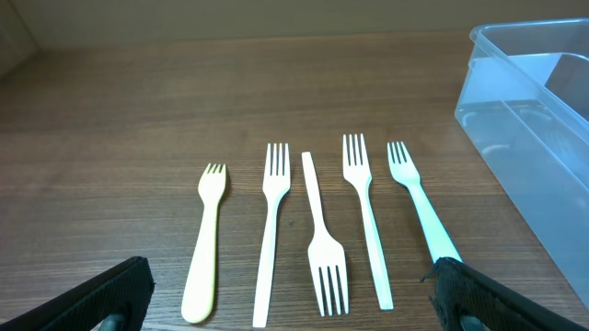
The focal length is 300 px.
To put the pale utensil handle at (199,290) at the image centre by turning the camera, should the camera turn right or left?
left
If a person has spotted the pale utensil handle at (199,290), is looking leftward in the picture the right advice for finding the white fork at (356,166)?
no
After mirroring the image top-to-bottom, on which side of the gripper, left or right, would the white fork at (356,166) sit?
right
